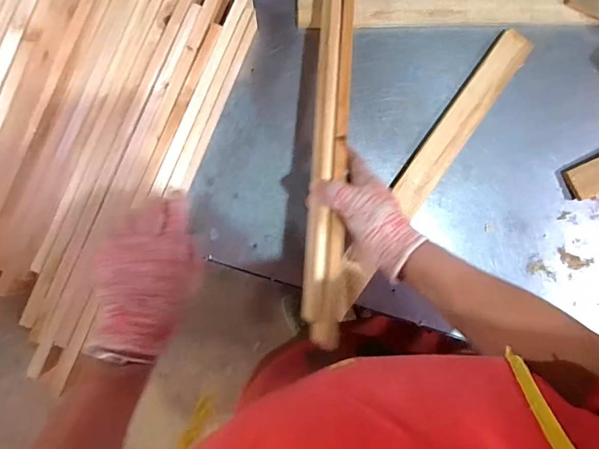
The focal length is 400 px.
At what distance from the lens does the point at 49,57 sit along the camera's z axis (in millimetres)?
497

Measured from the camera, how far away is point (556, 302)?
23.65 inches

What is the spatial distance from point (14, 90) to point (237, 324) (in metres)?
1.029

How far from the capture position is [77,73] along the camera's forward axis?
51.2 centimetres

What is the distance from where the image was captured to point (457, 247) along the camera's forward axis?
1.920 ft

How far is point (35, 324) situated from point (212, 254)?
213 millimetres

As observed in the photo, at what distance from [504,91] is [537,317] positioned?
1.187 feet

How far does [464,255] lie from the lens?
1.929 feet

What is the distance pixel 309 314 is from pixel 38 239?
0.339 metres

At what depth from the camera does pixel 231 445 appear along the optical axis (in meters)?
0.274

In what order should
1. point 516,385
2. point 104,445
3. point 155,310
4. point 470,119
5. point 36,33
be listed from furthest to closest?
1. point 470,119
2. point 36,33
3. point 155,310
4. point 104,445
5. point 516,385

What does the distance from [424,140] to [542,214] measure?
21.9 centimetres

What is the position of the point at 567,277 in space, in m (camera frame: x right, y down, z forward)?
(0.411, 0.078, 0.602)

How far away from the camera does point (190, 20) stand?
51.7cm

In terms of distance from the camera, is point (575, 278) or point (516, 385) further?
point (575, 278)

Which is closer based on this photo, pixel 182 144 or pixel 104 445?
pixel 104 445

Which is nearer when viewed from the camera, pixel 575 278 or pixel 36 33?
pixel 36 33

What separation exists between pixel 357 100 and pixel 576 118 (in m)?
0.350

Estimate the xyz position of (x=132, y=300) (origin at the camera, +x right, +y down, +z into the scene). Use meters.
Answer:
(-0.161, 0.071, 0.417)

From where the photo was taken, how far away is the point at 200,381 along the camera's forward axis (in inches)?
54.11

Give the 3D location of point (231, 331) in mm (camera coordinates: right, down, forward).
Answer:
(-213, 338, 1380)

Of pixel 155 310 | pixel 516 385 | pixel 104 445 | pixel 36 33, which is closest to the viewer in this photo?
pixel 516 385

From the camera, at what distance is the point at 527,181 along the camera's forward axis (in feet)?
1.941
